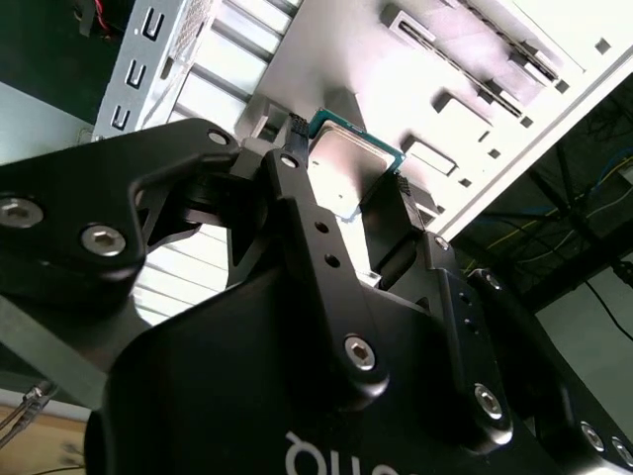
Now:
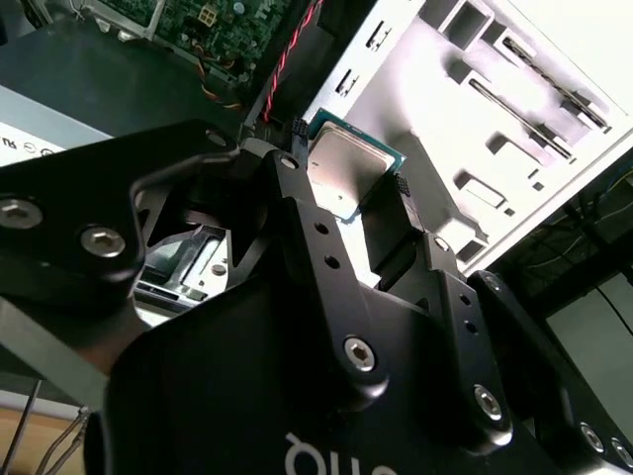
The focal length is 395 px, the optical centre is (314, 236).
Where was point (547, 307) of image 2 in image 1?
[536, 302]
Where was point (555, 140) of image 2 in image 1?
[502, 95]
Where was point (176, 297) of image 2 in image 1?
hidden
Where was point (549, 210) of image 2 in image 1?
[508, 181]
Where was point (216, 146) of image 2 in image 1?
on the gripper
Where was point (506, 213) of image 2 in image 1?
[462, 183]
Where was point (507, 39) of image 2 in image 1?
out of view
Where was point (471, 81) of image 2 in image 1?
[401, 24]
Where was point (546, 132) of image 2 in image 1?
[494, 87]
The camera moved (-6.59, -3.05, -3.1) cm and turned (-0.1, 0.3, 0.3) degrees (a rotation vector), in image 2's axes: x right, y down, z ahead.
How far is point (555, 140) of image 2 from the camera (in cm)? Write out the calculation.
Match in image 1: (502, 95)
Lens distortion: small
Corrected for the turn = (502, 95) rotated by (0.1, -0.3, -0.3) degrees = (499, 94)
Parallax in x = 499 - 555 = -56 px
Pixels from centre = 499 - 314 = 185 px
Depth = (focal length × move right - pixels from centre × move ahead) / parallax = (395 × (-6.59) - 185 × (-3.1)) / (-56) = (-2603.05 - (-573.5)) / (-56) = -2029.55 / (-56) = 36.2 cm
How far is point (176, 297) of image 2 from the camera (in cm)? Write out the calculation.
Match in image 1: hidden, so can't triangulate
Estimated depth ≈ 25.6 cm
